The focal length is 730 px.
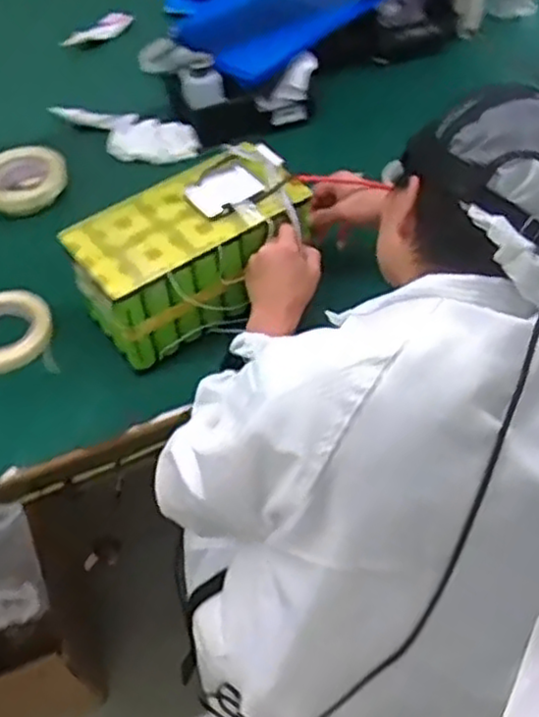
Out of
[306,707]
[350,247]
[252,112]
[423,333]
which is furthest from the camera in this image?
[252,112]

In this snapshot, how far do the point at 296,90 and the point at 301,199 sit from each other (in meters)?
0.350

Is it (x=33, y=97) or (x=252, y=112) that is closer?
(x=252, y=112)

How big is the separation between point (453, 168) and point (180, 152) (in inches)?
23.71

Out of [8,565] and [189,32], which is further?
[189,32]

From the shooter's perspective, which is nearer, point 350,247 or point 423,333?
point 423,333

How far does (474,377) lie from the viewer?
0.583 metres

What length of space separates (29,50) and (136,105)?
8.55 inches

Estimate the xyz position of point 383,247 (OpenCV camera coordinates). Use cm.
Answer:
(11.2, -10.9, 70.6)

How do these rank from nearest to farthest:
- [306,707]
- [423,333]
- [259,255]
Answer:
[423,333] → [306,707] → [259,255]

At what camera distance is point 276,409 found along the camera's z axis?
574 mm

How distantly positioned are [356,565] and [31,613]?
0.605 m

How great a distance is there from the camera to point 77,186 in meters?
1.102

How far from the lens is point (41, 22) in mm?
1331

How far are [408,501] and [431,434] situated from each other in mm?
54

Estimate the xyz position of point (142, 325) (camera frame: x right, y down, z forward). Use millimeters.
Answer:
(-143, -38, 820)

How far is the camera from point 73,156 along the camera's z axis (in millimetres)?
1124

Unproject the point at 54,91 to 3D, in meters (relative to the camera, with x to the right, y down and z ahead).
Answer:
(-0.418, -0.520, 1.402)

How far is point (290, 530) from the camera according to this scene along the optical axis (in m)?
0.623

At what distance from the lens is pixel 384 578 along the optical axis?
595mm

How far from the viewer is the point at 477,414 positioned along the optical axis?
57.1cm

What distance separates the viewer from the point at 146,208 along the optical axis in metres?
0.843

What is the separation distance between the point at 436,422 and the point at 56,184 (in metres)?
0.737
